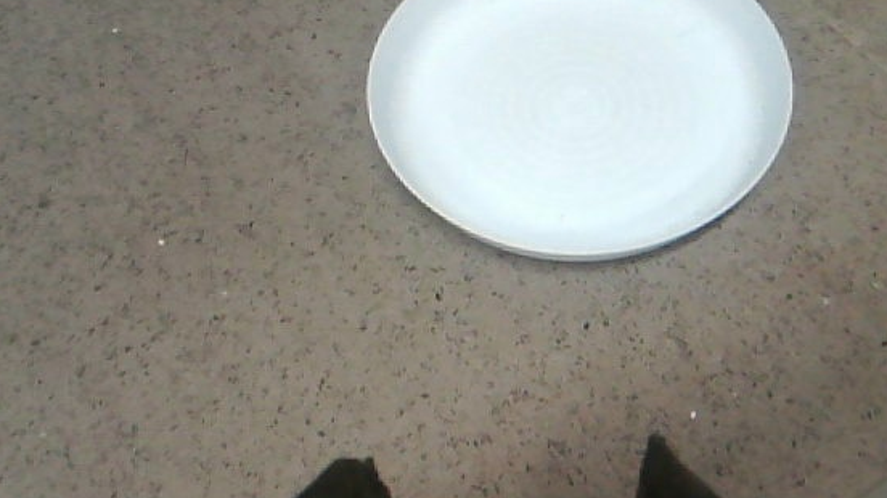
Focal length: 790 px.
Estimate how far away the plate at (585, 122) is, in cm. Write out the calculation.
Actual size ≈ 17.7 cm
Opposite edges: (371, 122), (788, 122)
Size in pixels = 788 − 371 = 417 px
Distance = focal length × actual size ÷ size in pixels = 790 × 17.7 ÷ 417 = 33.5 cm
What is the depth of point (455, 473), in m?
0.292
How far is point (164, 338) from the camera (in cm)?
31.9
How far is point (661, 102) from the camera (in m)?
0.358
